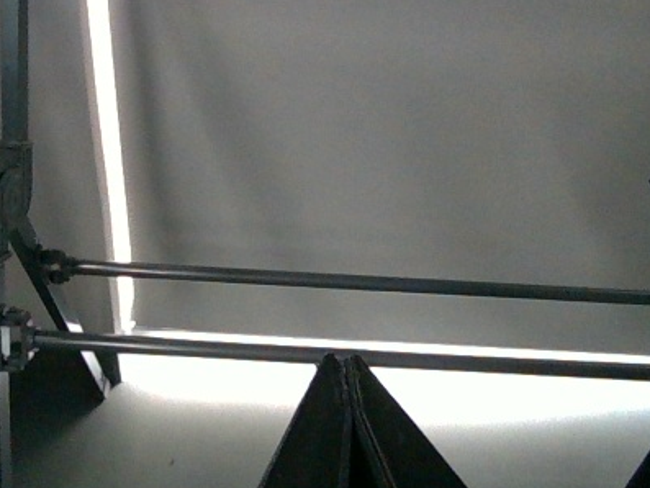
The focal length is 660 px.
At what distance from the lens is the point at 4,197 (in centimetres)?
81.1

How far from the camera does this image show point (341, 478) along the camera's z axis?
71 mm

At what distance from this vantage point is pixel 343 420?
0.269 feet

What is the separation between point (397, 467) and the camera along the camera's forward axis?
7.4 cm

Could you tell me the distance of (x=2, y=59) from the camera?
81.2cm

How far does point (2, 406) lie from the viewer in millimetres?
873

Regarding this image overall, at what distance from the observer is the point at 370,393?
0.287 ft
